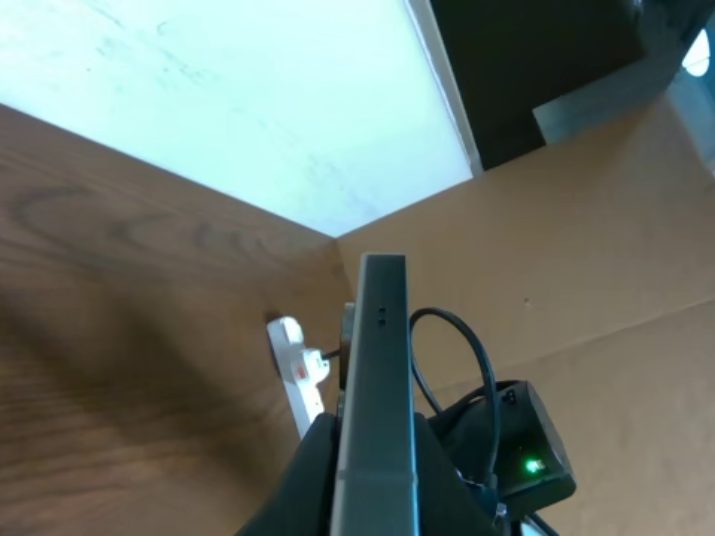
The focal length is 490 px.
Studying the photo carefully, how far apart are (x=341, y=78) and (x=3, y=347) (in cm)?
43.3

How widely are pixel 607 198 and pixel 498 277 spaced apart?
264mm

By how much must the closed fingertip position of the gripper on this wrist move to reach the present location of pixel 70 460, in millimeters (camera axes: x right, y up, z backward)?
(-222, -114, -280)

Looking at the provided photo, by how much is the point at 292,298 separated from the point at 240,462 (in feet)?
1.112

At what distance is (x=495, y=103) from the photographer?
0.920 m

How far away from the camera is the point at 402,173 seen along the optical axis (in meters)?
0.922

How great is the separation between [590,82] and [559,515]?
0.877 metres

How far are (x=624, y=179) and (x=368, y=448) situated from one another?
40.42 inches

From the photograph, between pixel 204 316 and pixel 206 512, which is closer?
pixel 206 512

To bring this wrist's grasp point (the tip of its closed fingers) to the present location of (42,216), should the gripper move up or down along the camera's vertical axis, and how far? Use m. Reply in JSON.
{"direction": "up", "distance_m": 0.080}

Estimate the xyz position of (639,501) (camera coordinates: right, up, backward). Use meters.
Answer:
(0.520, -0.429, -0.864)

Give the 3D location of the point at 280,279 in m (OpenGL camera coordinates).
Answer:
(-0.131, -0.019, -0.836)

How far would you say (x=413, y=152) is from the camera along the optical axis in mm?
847

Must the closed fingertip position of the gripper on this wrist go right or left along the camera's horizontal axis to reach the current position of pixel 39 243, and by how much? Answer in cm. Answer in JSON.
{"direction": "left", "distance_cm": 27.7}

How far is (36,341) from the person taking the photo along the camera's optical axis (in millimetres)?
389

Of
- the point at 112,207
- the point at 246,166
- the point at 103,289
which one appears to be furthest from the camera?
the point at 246,166

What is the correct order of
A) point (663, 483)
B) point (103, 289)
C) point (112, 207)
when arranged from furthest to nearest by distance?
point (663, 483) → point (112, 207) → point (103, 289)

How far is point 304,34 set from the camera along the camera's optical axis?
0.488m

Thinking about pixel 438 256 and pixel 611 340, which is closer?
pixel 611 340

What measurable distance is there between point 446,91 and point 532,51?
237 millimetres

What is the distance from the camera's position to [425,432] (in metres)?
0.083

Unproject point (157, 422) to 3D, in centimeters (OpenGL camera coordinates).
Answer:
(-19.2, -14.8, -46.9)

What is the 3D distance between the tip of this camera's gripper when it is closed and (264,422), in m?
0.572

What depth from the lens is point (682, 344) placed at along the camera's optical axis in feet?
2.857

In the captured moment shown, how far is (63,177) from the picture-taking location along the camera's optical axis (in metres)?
0.479

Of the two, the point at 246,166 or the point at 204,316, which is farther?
the point at 246,166

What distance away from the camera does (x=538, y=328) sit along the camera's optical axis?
97.5cm
